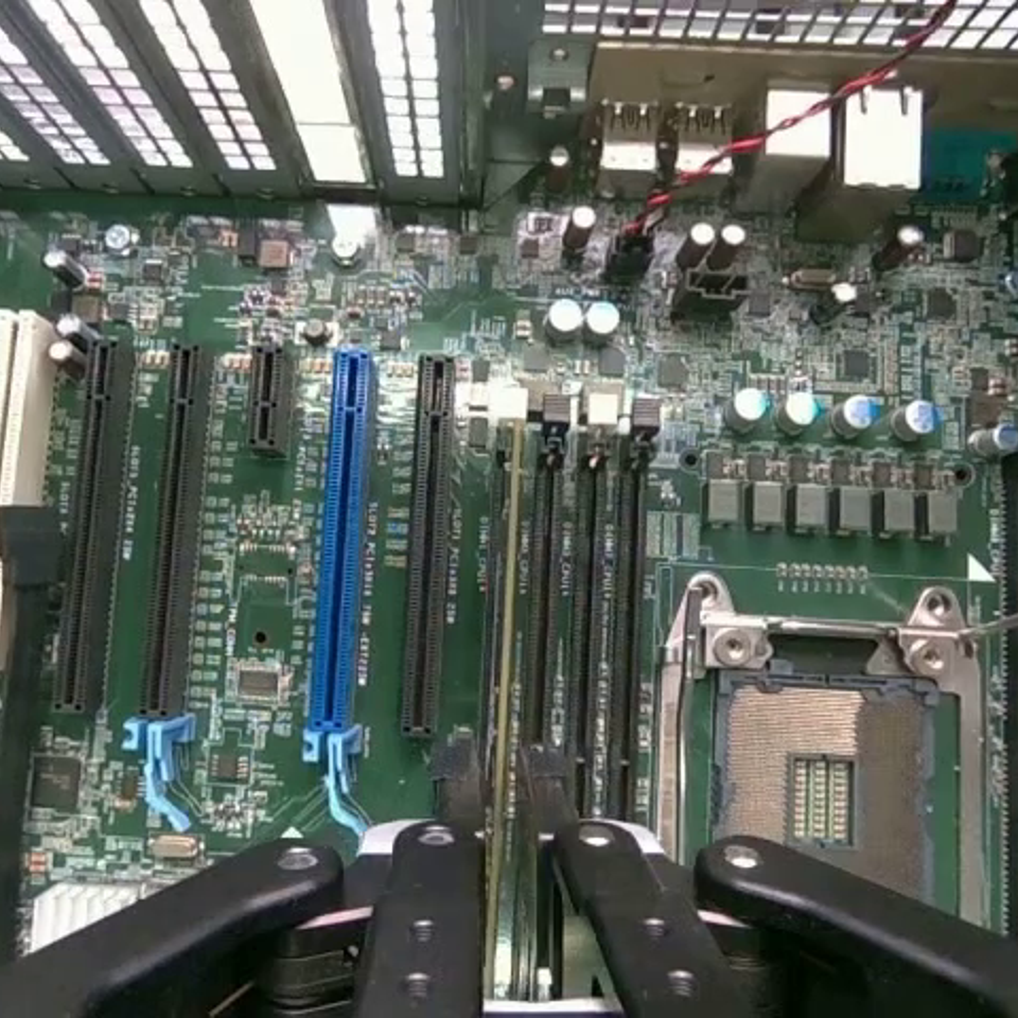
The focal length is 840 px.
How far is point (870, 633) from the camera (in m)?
0.20
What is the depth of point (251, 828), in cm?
19.9
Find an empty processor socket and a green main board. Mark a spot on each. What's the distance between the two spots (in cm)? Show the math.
Empty processor socket: pixel (821, 775), depth ≈ 19.6 cm
Green main board: pixel (312, 637), depth ≈ 20.2 cm
Difference across the image ≈ 12.5 cm
Depth difference = 20.2 - 19.6 = 0.6 cm
Distance = √(difference across the image² + depth difference²) = √(12.5² + 0.6²) = 12.5 cm
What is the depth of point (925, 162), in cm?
20.4
